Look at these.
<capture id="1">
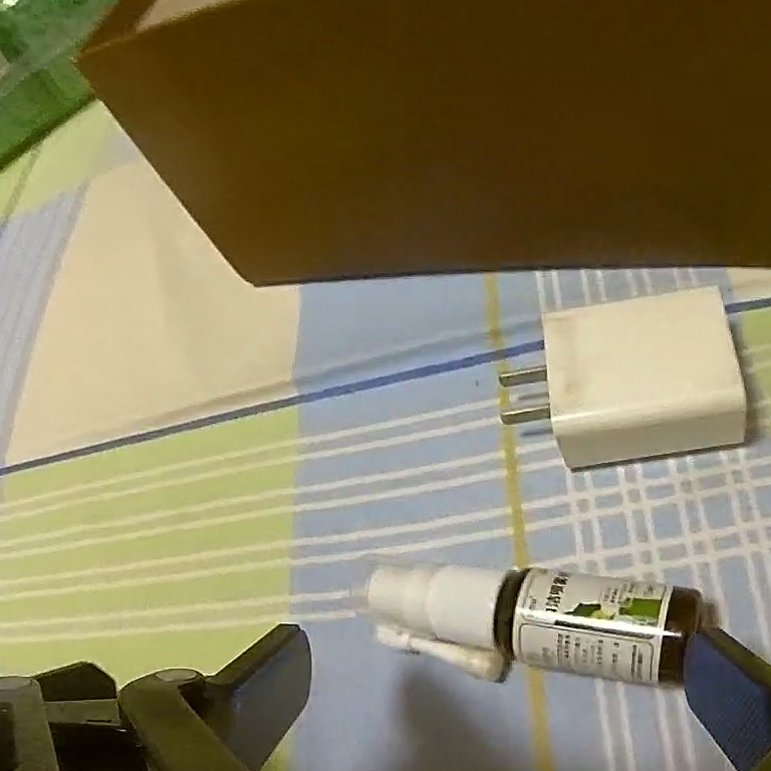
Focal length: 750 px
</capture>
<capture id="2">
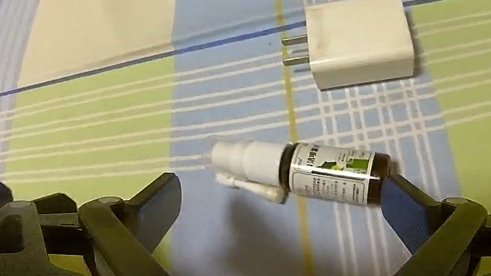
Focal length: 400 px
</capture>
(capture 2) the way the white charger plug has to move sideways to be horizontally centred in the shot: left.
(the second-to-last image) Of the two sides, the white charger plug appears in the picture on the right.
